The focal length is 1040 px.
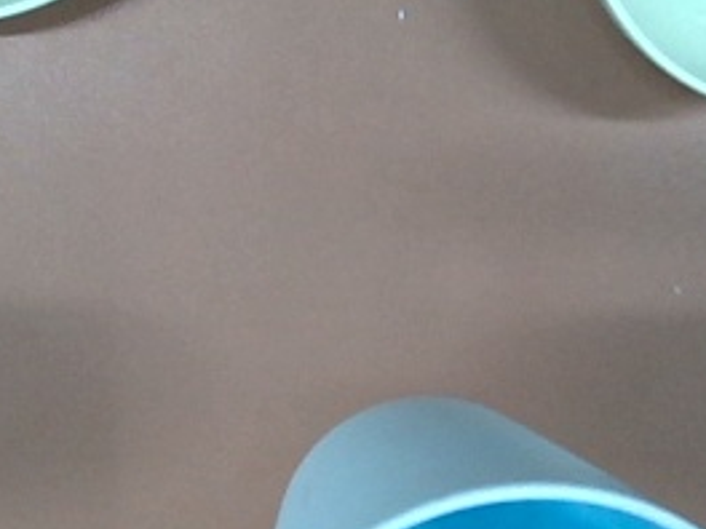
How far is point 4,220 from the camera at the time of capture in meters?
0.354

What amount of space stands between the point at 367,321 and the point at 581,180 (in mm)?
89

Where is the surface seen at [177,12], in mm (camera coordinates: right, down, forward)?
(-58, -83, 346)

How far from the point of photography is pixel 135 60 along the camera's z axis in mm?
348

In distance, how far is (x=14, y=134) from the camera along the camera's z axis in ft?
1.148

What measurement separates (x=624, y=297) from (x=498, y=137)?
0.238ft

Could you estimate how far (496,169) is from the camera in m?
0.359

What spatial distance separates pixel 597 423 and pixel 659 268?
6.0cm

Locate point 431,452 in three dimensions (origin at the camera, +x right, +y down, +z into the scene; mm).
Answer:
(12, 29, 156)

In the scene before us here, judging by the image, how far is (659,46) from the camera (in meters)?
0.317

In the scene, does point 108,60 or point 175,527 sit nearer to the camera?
point 108,60

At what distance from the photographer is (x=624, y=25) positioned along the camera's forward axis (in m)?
0.298

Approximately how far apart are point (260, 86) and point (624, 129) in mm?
125

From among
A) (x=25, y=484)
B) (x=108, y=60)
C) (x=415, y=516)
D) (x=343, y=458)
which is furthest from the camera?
(x=25, y=484)

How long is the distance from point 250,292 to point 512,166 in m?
0.100

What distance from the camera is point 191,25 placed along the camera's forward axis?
1.137 feet

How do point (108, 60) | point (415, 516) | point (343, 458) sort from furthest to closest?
1. point (108, 60)
2. point (343, 458)
3. point (415, 516)

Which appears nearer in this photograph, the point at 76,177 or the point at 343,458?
the point at 343,458

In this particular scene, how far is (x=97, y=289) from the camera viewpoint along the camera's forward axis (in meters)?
0.360

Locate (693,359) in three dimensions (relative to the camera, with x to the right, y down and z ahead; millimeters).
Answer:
(122, 34, 373)

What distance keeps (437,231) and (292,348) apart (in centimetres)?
6.5

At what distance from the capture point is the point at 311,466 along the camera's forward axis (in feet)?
0.637
